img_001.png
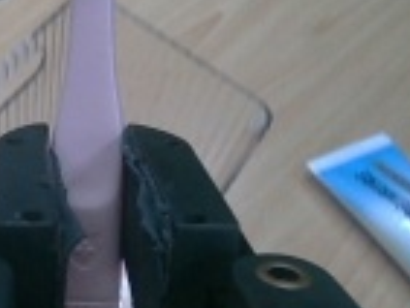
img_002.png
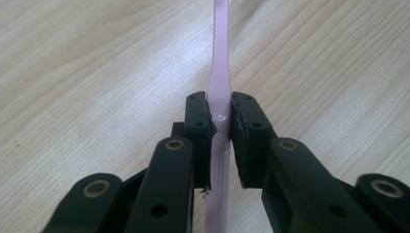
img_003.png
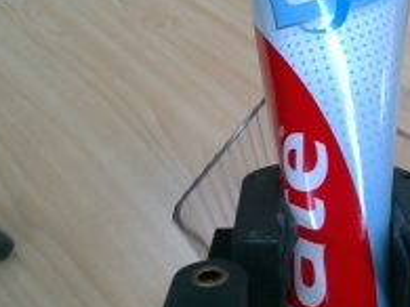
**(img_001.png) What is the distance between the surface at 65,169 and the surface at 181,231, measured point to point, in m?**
approx. 0.025 m

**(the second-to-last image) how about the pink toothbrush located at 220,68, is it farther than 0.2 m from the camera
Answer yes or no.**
no

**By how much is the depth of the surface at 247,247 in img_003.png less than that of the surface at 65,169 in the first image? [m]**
0.023 m

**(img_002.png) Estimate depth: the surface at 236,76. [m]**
approx. 0.188 m

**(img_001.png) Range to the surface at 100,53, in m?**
approx. 0.096 m

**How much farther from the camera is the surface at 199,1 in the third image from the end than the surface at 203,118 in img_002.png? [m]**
0.359 m

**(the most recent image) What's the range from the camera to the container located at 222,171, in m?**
approx. 0.297 m

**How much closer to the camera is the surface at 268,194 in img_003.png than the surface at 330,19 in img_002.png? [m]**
0.108 m

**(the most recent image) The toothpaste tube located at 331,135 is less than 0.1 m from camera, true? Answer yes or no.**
yes

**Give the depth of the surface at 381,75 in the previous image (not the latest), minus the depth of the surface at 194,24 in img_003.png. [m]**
-0.205 m

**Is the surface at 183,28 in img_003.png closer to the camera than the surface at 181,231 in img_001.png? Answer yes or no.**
no

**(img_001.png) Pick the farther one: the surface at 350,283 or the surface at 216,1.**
the surface at 216,1

